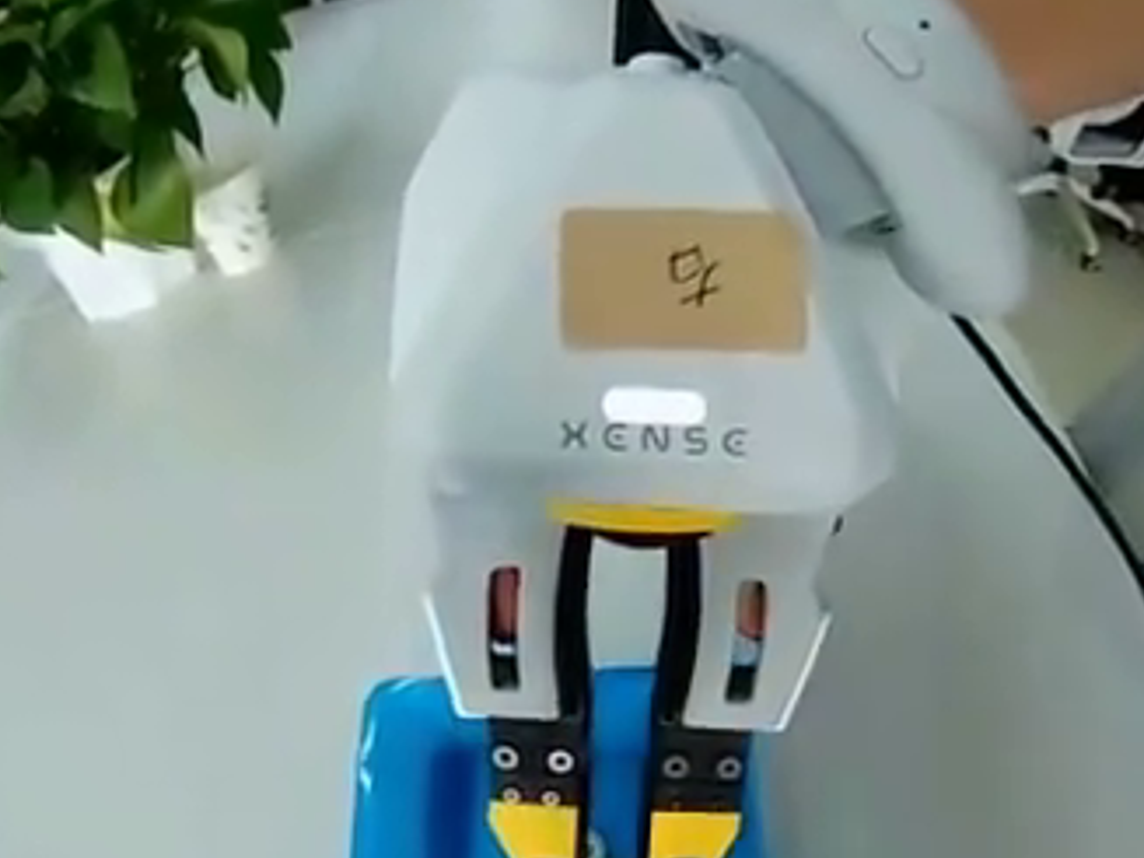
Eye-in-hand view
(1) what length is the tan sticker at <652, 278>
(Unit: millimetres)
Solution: 26 millimetres.
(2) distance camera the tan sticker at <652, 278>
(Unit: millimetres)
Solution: 73 millimetres.
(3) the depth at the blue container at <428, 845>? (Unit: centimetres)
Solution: 24 centimetres.
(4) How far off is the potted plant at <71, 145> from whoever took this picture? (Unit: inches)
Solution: 13 inches.
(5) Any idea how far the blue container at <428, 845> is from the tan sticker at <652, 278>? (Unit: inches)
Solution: 9 inches.
